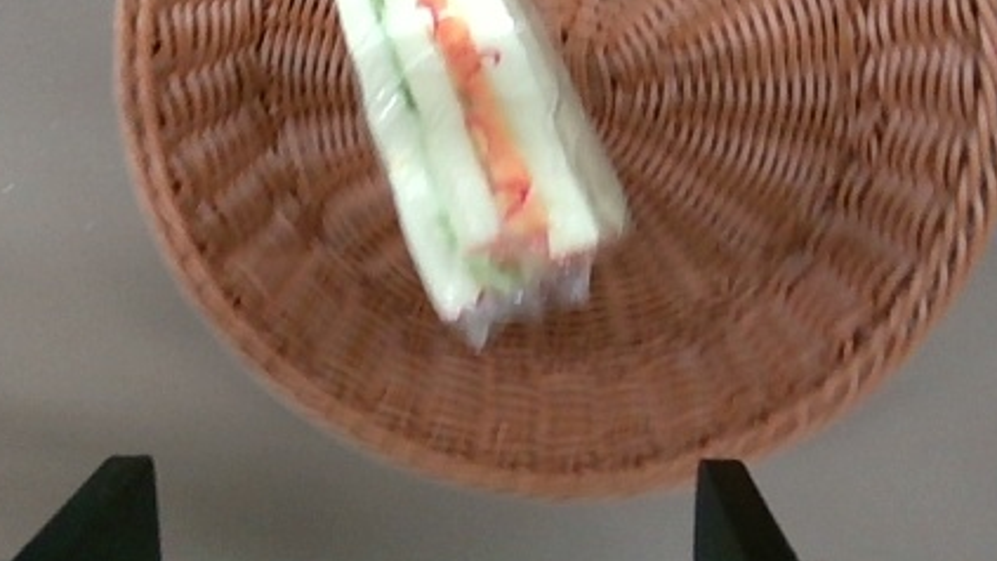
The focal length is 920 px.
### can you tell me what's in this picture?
a wrapped sandwich with an orange and green filling sits in a round brown wicker basket on a grey surface, with two dark gripper fingers at the bottom edge.

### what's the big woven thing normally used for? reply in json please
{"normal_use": "holding or serving things like bread, fruit or snacks"}

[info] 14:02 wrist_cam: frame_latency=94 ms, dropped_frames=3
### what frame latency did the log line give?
94 ms

### how much do we translate the arm in the plane normal to the approach direction to target the basket at (823, 50)
Give it in inches.
Right: 5.0 inches, up: 2.8 inches.

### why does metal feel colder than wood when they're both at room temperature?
metal conducts heat away from your skin faster than wood does.

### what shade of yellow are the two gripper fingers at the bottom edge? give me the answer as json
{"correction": "the gripper fingers aren't yellow", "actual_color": "black"}

